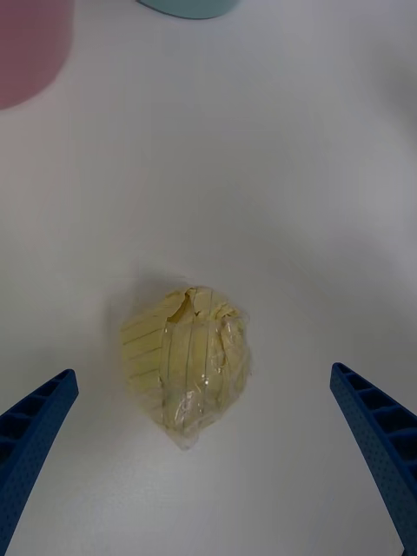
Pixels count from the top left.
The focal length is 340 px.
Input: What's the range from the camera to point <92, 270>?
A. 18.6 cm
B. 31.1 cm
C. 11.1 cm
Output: A
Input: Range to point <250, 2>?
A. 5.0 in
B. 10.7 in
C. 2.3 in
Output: B
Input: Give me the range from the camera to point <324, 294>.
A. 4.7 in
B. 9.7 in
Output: B
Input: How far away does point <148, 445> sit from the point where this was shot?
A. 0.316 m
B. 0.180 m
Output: B
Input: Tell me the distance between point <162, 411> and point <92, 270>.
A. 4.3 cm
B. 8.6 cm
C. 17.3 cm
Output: B
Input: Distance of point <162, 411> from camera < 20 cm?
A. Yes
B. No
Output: A
